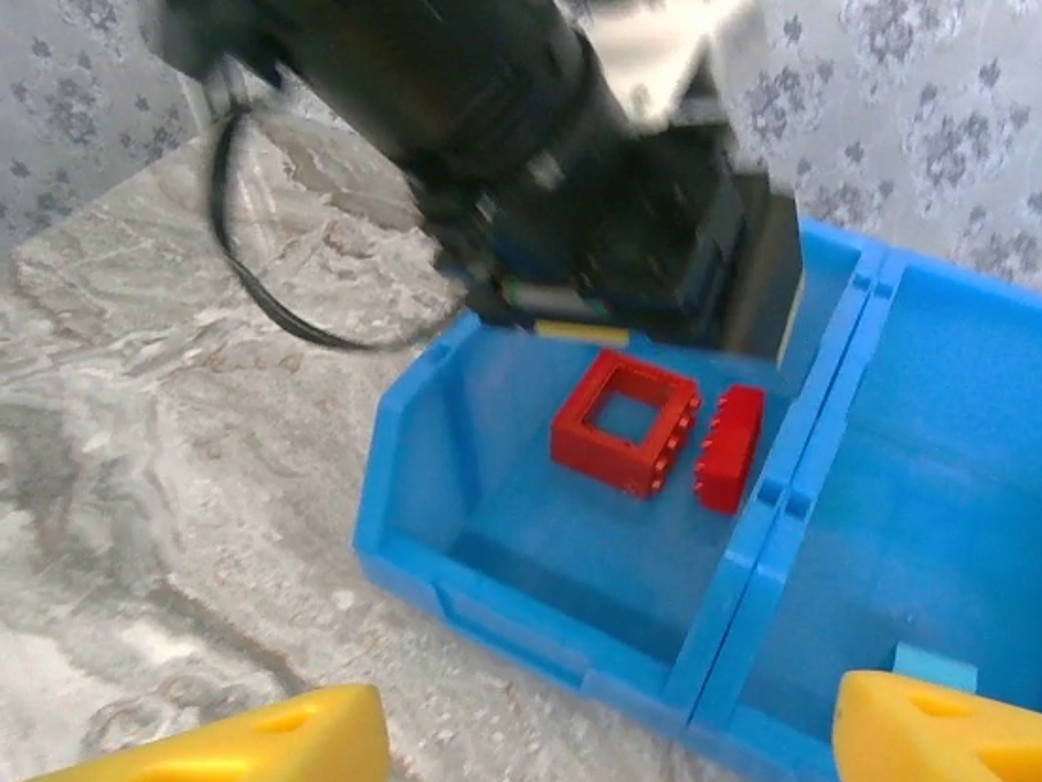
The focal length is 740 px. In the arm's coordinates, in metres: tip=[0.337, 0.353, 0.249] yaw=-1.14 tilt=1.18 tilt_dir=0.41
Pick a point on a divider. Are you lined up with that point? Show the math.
Divider: pixel (754, 545)
Spot straight below the gripper: below the picture
Offset right in the picture ≈ 0.055 m
Offset up in the picture ≈ 0.101 m
Picture right, in the arm's axes = (cos(yaw), sin(yaw)) = (cos(-1.14), sin(-1.14)) = (0.418, -0.909)
Picture up, in the arm's axes = (-sin(yaw), cos(yaw)) = (0.909, 0.418)
Move = offset right × picture right + offset up × picture up = 0.055 × (0.418, -0.909) + 0.101 × (0.909, 0.418) = (0.115, -0.008) m
Goal = tip + move = (0.337, 0.353) + (0.115, -0.008) = (0.452, 0.345) m
Length of the move = √(0.115² + (-0.008)²) = 0.115 m
Lined up (within 0.02 m)? 0.115 ≥ 0.02, so no
